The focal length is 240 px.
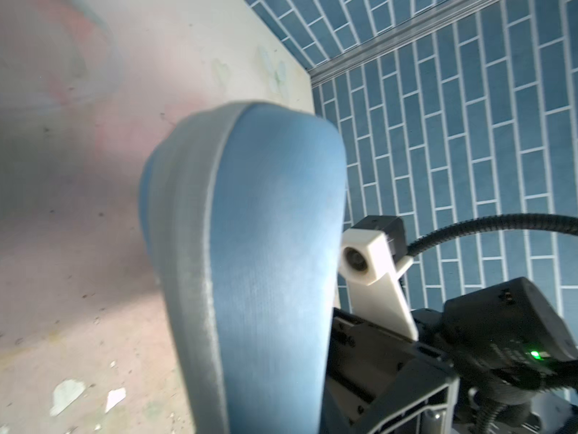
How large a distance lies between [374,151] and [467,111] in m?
0.206

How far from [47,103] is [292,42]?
55.4 centimetres

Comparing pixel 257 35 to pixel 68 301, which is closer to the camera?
pixel 68 301

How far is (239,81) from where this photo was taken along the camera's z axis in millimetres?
394

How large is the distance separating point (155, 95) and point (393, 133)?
1.960 feet

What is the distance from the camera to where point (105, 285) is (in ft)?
0.606

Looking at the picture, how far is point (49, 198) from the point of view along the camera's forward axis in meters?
0.162

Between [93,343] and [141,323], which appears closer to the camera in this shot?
[93,343]

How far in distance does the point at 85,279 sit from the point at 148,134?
0.453ft

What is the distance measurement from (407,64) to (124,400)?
804 millimetres

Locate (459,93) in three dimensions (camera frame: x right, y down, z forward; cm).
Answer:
(39.1, -26.3, 61.0)

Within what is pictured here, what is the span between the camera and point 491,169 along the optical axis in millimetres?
591

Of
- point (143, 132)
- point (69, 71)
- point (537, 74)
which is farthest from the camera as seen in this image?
point (537, 74)

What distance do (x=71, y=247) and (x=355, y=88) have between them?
73.0 centimetres

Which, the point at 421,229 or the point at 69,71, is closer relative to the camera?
the point at 69,71

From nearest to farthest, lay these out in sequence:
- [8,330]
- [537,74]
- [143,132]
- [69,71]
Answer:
[8,330] → [69,71] → [143,132] → [537,74]

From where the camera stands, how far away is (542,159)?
0.555 m

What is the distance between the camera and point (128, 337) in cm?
19.4

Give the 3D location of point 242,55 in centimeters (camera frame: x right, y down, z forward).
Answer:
(-7.8, -24.6, 41.1)

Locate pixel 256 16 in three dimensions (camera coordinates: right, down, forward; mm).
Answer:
(-62, -346, 471)

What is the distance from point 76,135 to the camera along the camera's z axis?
0.183 meters

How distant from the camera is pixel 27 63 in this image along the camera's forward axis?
16.4 cm

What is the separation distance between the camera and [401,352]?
0.496 ft
